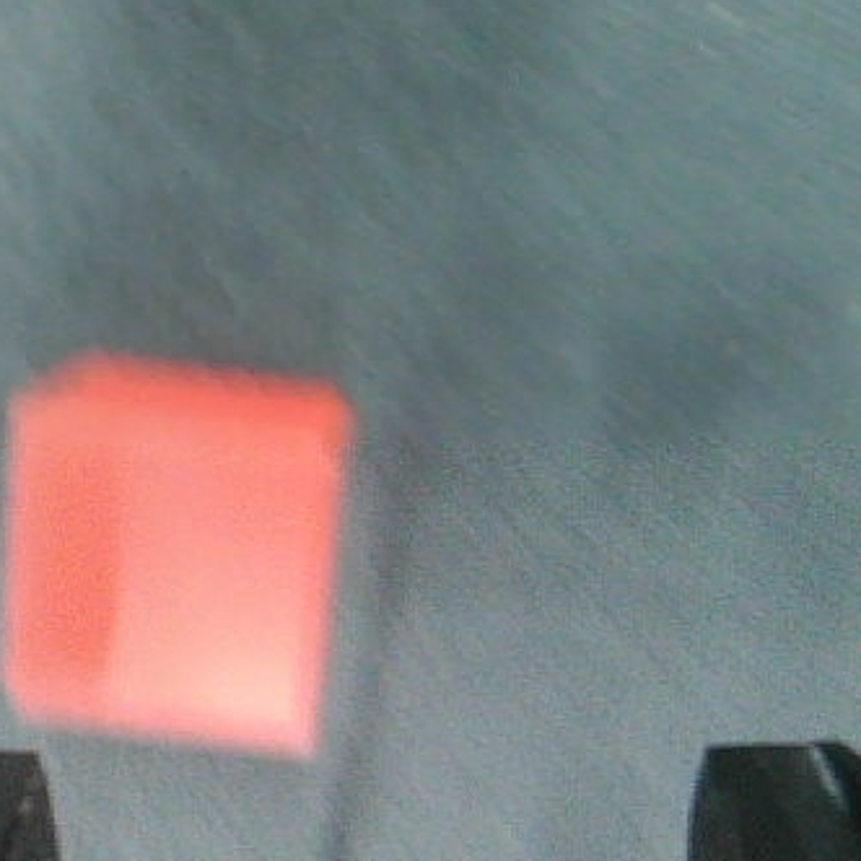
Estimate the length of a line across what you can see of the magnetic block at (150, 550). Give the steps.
Physical span ≈ 3.8 cm
Opposite edges: (7, 535), (332, 570)
Apparent span = √((332 - 7)² + (570 - 535)²) = 327 px
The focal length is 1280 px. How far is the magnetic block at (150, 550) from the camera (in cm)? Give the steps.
Depth = focal length · physical span / apparent span = 1280 · 3.8 / 327 = 14.9 cm
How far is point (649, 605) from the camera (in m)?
0.17
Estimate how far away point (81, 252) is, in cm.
16.3
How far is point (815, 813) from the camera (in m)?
0.10
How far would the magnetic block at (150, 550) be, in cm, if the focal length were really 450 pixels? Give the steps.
Depth = focal length · physical span / apparent span = 450 · 3.8 / 327 = 5.2 cm
